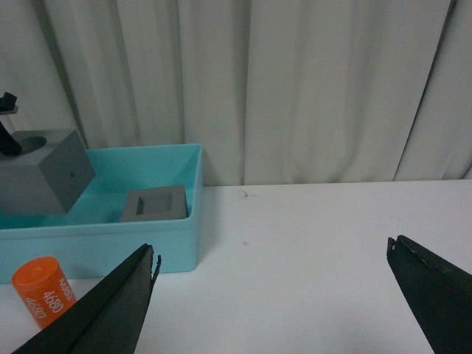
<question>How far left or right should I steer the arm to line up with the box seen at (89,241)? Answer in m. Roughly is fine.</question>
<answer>left 0.20</answer>
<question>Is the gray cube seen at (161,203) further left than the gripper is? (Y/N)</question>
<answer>Y</answer>
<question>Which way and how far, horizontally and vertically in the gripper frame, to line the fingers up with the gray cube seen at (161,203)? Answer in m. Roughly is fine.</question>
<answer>left 0.12 / down 0.19</answer>
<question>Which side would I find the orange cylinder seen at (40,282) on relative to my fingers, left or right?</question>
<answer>left</answer>
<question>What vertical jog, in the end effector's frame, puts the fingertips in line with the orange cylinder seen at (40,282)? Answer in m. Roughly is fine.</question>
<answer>down 0.18</answer>
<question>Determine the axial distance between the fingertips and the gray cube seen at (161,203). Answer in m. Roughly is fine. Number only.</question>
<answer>0.30</answer>
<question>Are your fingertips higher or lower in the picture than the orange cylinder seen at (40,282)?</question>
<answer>higher</answer>
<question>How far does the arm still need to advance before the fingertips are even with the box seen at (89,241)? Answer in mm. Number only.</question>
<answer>210</answer>
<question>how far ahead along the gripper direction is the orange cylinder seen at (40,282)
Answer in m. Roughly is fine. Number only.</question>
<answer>0.14</answer>
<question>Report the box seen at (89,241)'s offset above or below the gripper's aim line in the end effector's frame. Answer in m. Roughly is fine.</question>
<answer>down 0.19</answer>
